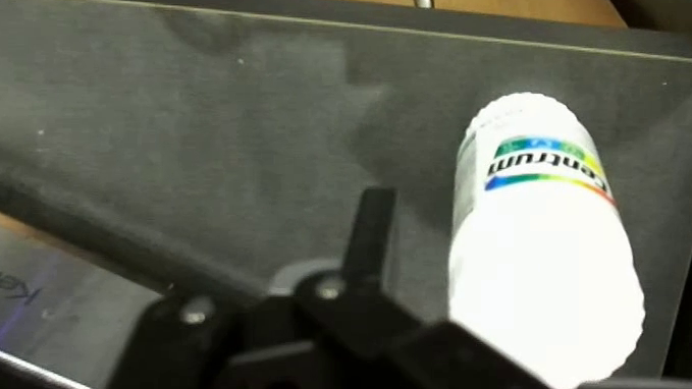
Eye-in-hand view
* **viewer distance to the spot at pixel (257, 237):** 332 millimeters
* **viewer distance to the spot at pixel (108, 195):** 337 millimeters
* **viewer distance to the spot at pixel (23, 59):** 315 millimeters
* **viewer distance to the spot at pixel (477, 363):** 91 millimeters
